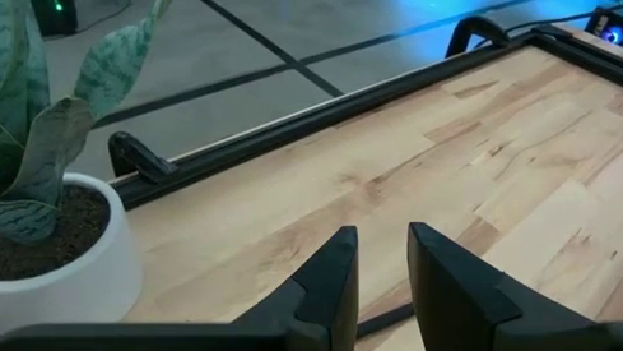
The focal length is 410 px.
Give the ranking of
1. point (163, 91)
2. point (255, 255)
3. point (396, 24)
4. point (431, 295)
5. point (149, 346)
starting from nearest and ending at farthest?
point (149, 346)
point (431, 295)
point (255, 255)
point (163, 91)
point (396, 24)

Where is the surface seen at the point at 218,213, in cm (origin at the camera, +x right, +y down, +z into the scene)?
(-8.3, 3.4, 38.0)

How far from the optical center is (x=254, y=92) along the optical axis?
2068 mm

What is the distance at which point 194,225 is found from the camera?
0.37 metres

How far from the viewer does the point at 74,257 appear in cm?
25.7

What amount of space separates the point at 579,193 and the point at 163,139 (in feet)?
5.23

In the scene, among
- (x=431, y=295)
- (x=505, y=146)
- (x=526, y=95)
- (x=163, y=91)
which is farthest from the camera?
(x=163, y=91)

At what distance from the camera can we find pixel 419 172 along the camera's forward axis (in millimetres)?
444

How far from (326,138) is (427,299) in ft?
1.30

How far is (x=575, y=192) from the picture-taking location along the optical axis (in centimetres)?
44.1

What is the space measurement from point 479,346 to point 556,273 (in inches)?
14.14

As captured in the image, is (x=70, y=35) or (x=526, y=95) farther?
(x=70, y=35)

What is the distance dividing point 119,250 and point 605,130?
0.61 m

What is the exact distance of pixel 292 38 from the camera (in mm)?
2563

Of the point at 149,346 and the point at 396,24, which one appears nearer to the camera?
the point at 149,346

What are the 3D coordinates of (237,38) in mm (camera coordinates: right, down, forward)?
(-437, -814, 2491)

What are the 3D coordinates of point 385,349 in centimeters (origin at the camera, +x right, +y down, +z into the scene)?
(5.4, 12.6, 29.7)

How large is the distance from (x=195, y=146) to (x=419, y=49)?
1636mm

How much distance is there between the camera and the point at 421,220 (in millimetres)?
393

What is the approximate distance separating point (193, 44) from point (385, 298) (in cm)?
235.2

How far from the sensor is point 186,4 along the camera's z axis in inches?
110.54

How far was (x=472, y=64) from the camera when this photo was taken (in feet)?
2.11

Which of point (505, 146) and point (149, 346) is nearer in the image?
point (149, 346)
